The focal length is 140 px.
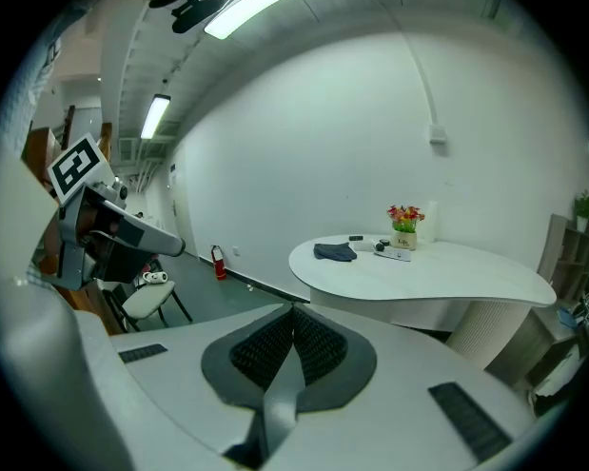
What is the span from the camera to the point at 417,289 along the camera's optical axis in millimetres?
300

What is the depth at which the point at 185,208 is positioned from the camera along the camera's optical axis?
2301 millimetres

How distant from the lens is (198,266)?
2159 mm

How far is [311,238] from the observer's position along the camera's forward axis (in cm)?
103.9

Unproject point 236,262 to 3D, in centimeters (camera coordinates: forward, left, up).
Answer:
(169.7, 71.9, -33.1)

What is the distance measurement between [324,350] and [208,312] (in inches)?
61.34

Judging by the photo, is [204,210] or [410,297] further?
[204,210]

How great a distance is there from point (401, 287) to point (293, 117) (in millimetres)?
1164

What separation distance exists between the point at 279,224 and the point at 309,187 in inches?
15.38

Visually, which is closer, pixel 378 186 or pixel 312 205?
pixel 378 186

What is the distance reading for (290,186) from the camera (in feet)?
3.362

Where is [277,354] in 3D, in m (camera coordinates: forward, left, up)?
(0.083, 0.012, -0.083)

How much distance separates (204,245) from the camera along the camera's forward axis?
212.5 cm

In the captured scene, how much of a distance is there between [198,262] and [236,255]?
1296 millimetres

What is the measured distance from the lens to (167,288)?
0.817m

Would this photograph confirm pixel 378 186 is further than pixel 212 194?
No

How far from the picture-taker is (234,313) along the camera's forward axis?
47.30 inches
